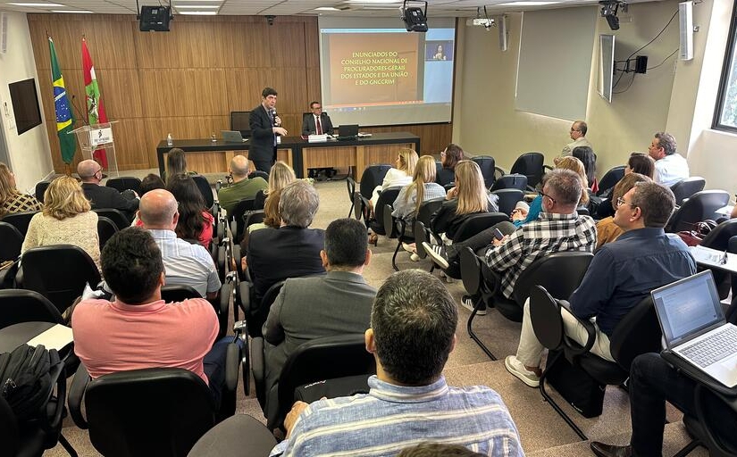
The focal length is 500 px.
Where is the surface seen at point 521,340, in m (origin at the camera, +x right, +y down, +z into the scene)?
(0.93, 0.68, 3.03)

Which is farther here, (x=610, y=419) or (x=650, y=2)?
(x=650, y=2)

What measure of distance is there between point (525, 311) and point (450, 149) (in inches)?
113

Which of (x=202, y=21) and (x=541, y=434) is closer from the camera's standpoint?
(x=541, y=434)

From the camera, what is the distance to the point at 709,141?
18.1 feet

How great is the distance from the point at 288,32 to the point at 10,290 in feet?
27.6

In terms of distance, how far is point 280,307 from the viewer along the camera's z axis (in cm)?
205

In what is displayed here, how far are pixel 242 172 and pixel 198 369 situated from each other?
307 cm

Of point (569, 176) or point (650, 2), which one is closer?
point (569, 176)

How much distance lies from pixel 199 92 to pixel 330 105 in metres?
2.50

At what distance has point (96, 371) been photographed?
1.91m

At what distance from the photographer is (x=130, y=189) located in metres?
5.15

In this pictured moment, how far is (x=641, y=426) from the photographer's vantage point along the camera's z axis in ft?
7.05

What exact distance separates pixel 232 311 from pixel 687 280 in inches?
124

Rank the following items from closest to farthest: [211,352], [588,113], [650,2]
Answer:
[211,352] < [650,2] < [588,113]

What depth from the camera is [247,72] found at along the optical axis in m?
9.66

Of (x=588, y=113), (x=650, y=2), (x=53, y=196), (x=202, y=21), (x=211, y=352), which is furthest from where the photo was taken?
(x=202, y=21)

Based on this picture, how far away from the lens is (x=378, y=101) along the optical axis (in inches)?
400

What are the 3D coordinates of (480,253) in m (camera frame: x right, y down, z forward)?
(0.79, 0.18, 3.54)

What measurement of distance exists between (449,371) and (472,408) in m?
2.03

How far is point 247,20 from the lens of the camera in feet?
30.8

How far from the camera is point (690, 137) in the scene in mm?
5617

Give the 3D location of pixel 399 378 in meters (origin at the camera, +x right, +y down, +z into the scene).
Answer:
(0.07, 0.34, 1.13)
